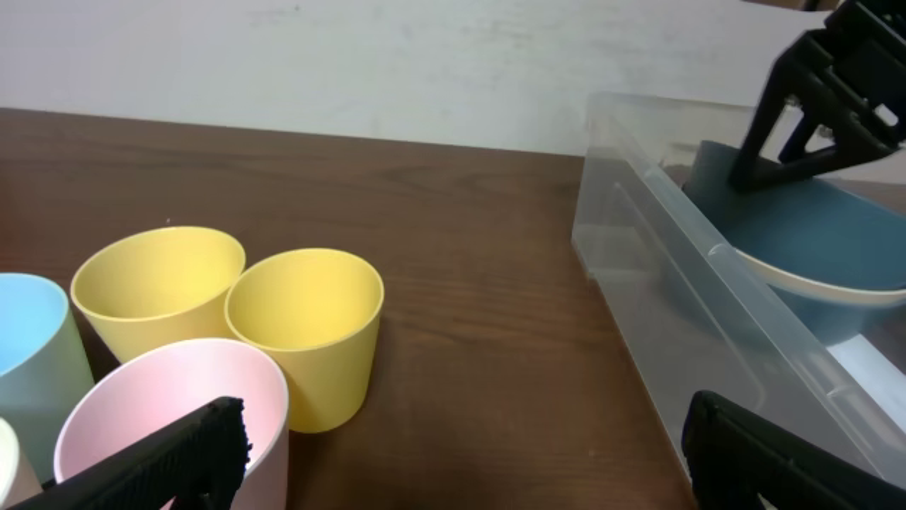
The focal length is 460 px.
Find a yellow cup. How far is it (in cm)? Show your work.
Location: (306, 298)
Endpoints: (277, 255), (363, 398)
Size in pixels = sqrt((363 - 277)**2 + (398 - 255)**2) = 167 px
Real size ~ 9.5 cm
Depth = focal length * real size / size in pixels = 460 * 9.5 / 167 = 26.2 cm
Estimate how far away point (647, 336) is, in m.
0.304
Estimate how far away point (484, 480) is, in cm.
25.2
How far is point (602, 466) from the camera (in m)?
0.266
